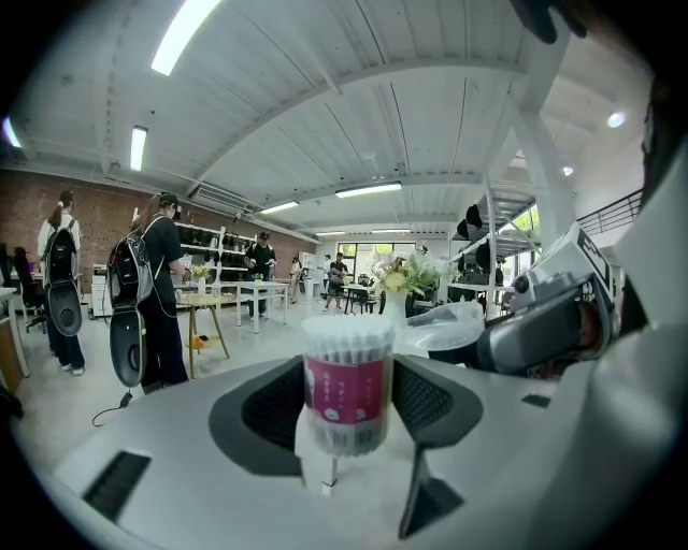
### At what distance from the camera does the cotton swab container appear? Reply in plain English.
It's roughly 0.05 m from the lens.

